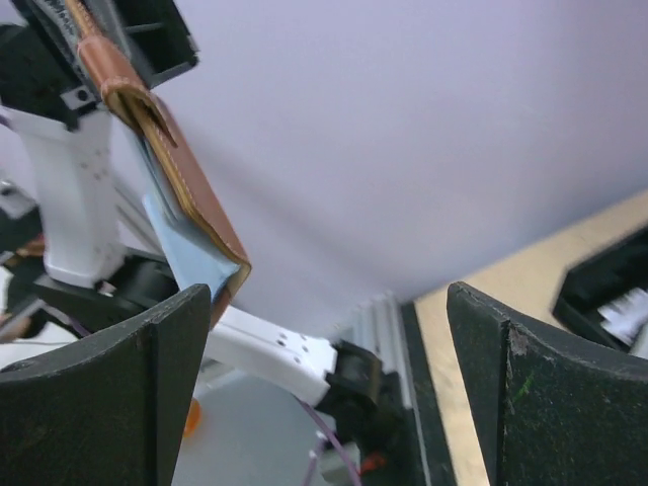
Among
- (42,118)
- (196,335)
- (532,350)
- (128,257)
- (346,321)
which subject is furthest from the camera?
(346,321)

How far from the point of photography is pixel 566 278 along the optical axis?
47.4 centimetres

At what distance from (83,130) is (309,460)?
1.663ft

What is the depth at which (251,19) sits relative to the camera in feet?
1.83

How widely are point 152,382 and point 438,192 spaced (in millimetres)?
619

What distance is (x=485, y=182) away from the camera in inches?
25.50

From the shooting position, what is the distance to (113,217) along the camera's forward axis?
0.40 m

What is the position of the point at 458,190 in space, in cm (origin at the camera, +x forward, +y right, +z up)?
(65.9, 21.1, 9.5)

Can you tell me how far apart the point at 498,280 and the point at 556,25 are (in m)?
0.38

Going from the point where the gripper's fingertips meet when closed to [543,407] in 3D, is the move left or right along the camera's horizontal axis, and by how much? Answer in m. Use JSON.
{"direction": "right", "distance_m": 0.046}

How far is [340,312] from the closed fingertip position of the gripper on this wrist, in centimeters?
67.5

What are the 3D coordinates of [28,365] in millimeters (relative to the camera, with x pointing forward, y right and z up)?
(77, -59, -23)

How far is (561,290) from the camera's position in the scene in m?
0.48

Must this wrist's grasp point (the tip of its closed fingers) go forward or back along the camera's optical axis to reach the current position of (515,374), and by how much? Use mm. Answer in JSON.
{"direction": "back", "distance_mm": 55}

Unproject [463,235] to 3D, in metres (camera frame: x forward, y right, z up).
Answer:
(0.698, 0.233, 0.023)

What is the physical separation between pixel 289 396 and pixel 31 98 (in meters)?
0.58

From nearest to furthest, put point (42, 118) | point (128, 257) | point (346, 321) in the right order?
point (42, 118), point (128, 257), point (346, 321)

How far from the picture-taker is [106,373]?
81mm

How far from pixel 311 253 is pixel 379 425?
349 millimetres

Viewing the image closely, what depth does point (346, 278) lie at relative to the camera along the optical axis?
0.77 m

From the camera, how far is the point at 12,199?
970 millimetres

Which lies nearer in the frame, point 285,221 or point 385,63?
point 385,63

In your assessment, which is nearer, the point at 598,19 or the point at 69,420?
the point at 69,420

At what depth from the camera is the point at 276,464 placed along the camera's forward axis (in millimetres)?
605

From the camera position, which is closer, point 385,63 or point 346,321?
point 385,63

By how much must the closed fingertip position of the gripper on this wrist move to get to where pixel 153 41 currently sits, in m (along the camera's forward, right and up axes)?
(0.048, -0.088, 0.120)

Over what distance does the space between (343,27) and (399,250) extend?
1.225 feet
